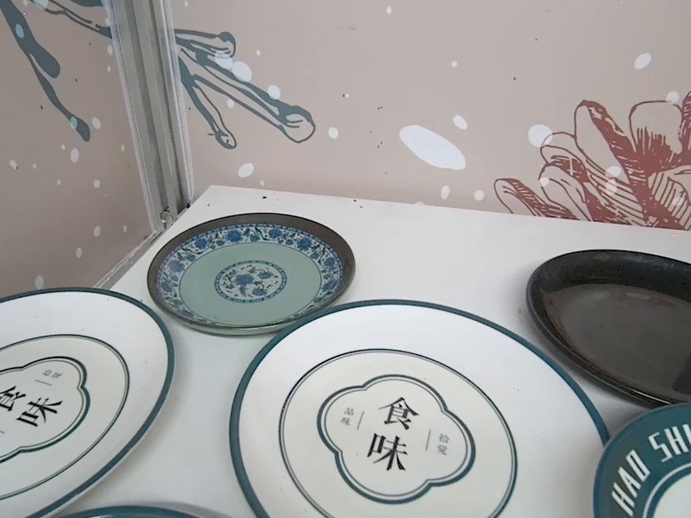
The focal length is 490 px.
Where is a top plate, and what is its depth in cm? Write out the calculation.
Location: (250, 272)
Endpoints: (148, 273), (353, 273)
Span in pixels = 353 − 148 = 205 px
Real span ≈ 15.2 cm
Distance from the camera = focal length × real span / span in pixels = 490 × 15.2 / 205 = 36.3 cm
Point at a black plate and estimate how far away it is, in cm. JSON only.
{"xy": [667, 329], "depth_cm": 30.9}
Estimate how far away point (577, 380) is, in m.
0.29
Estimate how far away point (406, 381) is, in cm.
28.8
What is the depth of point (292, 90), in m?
0.47
